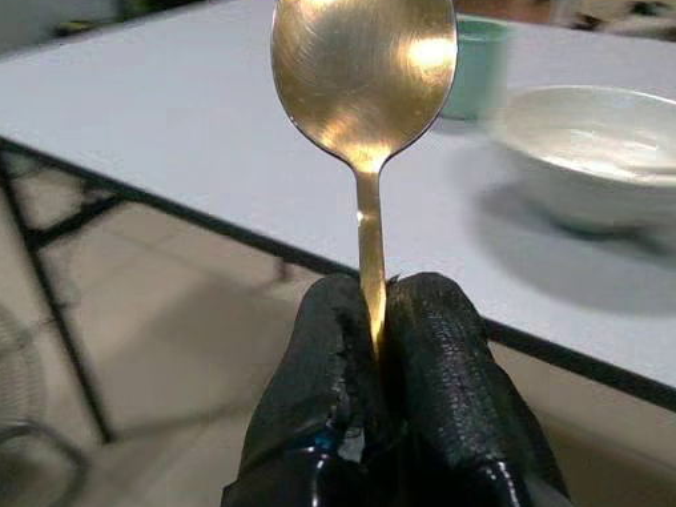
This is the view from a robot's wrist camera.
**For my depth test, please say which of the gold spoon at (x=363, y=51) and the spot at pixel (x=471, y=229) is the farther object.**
spot at pixel (x=471, y=229)

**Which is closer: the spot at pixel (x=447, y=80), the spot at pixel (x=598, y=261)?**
spot at pixel (x=447, y=80)

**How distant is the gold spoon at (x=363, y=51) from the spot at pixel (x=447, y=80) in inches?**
0.8

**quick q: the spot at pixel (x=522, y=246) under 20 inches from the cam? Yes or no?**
yes

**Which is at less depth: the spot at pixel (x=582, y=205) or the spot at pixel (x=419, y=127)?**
spot at pixel (x=419, y=127)

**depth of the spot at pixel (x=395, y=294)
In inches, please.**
3.6

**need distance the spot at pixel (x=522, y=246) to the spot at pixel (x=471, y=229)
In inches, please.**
1.3

